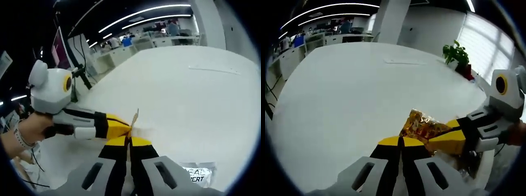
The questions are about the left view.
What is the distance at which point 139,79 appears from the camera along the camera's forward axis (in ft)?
1.029

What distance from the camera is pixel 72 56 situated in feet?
1.357

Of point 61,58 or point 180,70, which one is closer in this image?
point 180,70

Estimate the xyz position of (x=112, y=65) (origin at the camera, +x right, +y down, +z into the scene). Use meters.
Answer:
(-0.674, -1.369, 3.332)

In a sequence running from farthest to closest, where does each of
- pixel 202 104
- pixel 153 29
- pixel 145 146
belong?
1. pixel 153 29
2. pixel 202 104
3. pixel 145 146

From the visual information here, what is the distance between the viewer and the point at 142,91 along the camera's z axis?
0.805 feet

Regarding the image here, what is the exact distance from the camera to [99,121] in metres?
0.125

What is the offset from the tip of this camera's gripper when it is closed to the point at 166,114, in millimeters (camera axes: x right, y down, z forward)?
(63, -23, 29)

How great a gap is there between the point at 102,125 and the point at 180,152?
12.6 cm

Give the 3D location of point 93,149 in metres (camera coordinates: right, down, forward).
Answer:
(-0.075, 0.106, 0.148)

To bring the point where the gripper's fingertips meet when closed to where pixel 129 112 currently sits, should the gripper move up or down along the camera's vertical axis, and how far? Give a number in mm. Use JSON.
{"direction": "up", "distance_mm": 22}

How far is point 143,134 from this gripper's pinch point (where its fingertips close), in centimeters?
2.3

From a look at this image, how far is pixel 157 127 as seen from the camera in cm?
14.4

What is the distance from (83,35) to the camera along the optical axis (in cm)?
310.2

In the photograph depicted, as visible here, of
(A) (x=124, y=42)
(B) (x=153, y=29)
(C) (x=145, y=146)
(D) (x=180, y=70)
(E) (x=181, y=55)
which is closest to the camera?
(C) (x=145, y=146)

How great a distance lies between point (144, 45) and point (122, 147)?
1885mm

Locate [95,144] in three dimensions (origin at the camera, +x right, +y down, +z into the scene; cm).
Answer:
(-7.2, 9.8, 15.7)

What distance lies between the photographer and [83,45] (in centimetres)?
324.8

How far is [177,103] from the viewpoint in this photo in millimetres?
166

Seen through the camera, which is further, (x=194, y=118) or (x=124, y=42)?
(x=124, y=42)

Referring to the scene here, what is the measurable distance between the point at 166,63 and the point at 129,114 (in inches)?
11.69

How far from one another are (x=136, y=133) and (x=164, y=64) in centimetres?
33.2

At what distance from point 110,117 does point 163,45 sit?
218.5cm

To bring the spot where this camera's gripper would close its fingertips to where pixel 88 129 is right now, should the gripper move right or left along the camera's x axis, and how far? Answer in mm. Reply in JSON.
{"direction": "left", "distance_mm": 66}

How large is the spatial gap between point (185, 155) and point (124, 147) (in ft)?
0.307

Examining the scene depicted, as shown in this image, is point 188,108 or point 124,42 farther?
point 124,42

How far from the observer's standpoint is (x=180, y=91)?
0.626 feet
